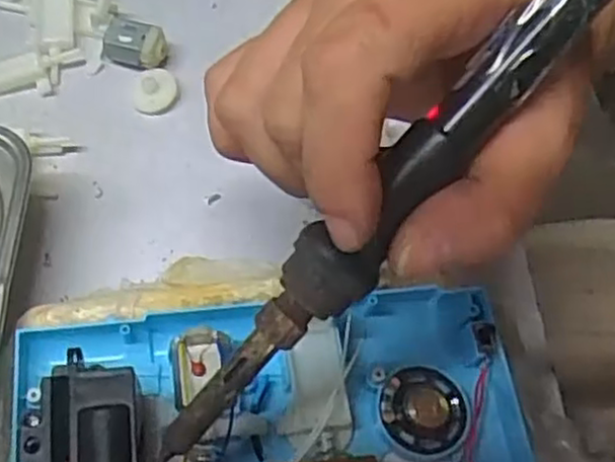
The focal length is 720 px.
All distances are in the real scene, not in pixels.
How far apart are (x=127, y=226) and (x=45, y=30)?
11.4cm

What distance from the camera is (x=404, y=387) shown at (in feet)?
0.814

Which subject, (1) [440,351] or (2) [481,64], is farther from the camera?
(1) [440,351]

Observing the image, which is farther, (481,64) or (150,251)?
(150,251)

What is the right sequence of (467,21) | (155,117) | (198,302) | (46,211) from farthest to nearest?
(155,117) → (46,211) → (198,302) → (467,21)

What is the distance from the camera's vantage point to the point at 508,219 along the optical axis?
17.4cm

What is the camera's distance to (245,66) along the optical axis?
0.645 feet

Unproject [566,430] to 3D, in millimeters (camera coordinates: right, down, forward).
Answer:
(88, 68, 258)

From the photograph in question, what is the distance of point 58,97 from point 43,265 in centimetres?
8.7

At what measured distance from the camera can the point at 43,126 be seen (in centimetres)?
31.6

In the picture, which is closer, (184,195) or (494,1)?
(494,1)

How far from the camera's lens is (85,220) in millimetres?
301

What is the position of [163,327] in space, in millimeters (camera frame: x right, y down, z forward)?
(-49, 33, 241)

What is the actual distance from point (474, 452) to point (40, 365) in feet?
0.486

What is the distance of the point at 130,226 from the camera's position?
303mm

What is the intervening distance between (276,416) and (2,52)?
21.8 cm

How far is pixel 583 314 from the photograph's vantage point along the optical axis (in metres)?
0.370

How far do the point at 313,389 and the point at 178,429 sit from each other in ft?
0.211

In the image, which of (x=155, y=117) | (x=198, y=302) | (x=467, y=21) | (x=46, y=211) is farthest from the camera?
(x=155, y=117)

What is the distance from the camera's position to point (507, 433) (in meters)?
0.250

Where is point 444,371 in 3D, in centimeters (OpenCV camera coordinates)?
(4.6, 4.8, 25.1)

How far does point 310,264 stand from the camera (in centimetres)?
18.0
